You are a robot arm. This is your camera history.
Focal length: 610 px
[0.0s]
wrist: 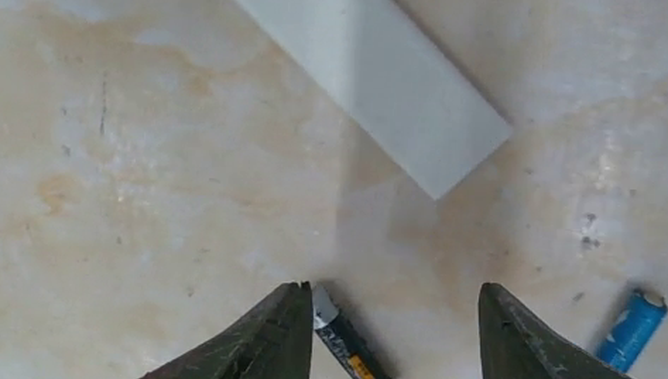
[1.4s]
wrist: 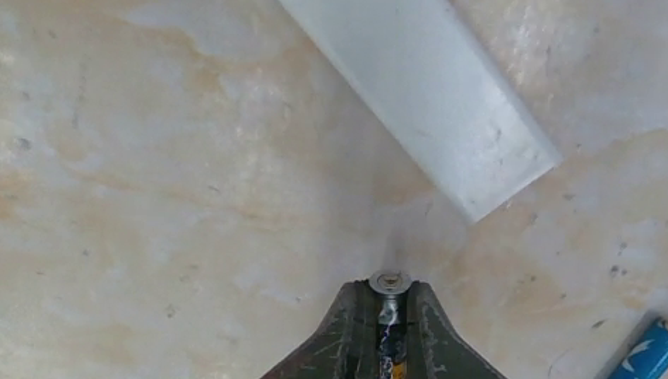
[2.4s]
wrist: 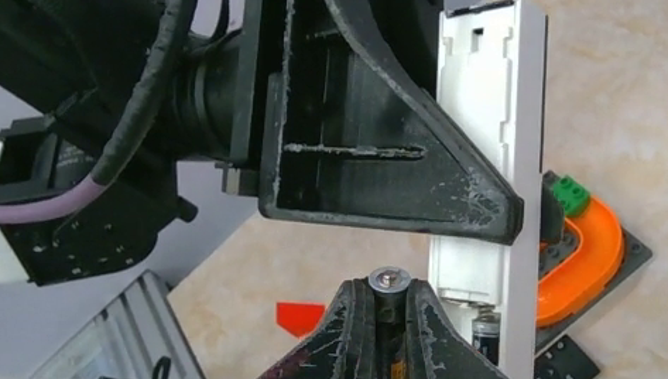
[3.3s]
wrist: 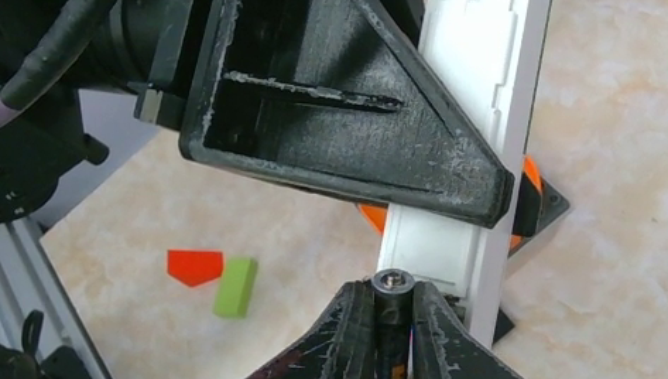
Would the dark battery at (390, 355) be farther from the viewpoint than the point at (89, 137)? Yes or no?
no
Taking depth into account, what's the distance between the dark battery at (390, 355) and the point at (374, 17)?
approx 0.083m
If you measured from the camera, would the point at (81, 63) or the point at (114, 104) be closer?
The point at (81, 63), by the look of it.
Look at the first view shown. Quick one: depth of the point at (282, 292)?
Depth: 0.136m.
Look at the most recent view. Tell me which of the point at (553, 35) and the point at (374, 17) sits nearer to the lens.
It's the point at (374, 17).
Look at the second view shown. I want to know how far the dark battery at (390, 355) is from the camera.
Roughly 0.143m from the viewpoint.
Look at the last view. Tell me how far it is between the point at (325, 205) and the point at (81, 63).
The distance is about 0.334m.
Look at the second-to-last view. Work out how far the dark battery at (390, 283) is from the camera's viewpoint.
That's 0.145m.
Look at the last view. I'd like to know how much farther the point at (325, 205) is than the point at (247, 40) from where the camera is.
0.381m behind.
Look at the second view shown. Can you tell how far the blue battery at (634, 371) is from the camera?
Looks like 0.161m.
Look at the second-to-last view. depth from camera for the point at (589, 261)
Close to 0.454m.
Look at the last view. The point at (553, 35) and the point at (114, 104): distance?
Best guess: 0.470m.
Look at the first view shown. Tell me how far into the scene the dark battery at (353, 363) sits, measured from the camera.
It's 0.183m away.
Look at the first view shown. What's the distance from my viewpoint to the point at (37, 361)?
The depth is 0.222m.
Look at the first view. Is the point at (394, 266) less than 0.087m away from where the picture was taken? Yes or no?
no
